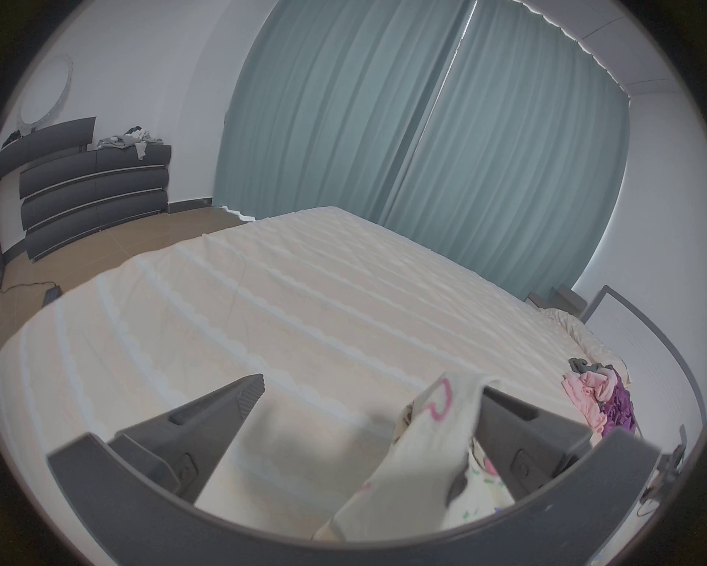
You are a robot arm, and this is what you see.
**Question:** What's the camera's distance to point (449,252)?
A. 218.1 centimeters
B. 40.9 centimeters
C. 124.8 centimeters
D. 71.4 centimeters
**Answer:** C

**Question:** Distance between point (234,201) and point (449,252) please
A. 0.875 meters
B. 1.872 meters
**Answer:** B

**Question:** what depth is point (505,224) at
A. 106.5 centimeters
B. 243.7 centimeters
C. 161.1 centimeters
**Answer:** A

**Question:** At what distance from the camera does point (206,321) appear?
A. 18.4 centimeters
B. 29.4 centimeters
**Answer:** A

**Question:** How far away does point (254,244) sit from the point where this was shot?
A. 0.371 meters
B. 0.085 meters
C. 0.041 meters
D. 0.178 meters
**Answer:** A

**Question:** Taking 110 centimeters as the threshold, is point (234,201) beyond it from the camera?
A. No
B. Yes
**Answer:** B

